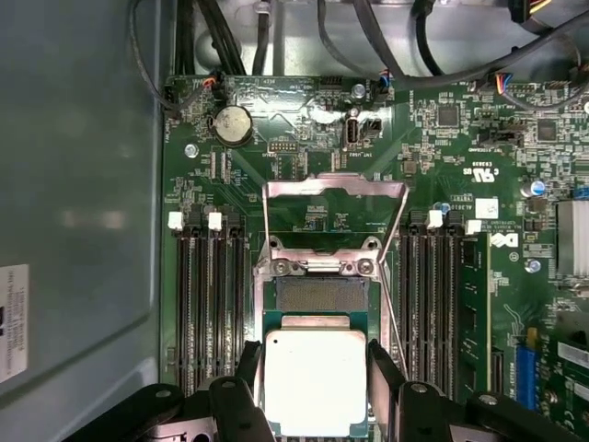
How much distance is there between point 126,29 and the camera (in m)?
0.161

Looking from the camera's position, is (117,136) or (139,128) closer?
(117,136)

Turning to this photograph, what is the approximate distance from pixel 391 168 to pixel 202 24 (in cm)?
14.5

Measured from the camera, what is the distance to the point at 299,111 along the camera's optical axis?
207 mm

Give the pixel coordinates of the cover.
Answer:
[336,187]

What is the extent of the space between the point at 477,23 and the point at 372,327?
19.6cm

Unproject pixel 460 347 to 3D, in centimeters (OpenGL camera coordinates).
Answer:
(9.2, -6.6, -19.9)

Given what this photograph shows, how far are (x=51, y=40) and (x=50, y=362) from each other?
0.098m

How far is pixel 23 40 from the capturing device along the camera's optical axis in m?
0.097

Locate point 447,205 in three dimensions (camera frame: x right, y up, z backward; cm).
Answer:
(8.5, 1.2, -19.8)

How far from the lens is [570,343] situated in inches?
6.79

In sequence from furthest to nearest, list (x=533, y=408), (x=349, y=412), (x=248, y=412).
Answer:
(x=533, y=408)
(x=349, y=412)
(x=248, y=412)

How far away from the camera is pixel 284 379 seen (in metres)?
0.145

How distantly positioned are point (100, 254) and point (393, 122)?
0.539 feet

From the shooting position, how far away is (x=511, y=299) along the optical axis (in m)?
0.206

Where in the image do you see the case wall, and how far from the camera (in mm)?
[84, 184], 130 mm

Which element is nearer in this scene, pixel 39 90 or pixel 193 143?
pixel 39 90

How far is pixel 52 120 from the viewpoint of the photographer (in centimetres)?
11.2

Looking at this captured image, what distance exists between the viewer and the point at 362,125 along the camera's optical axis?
0.207 m
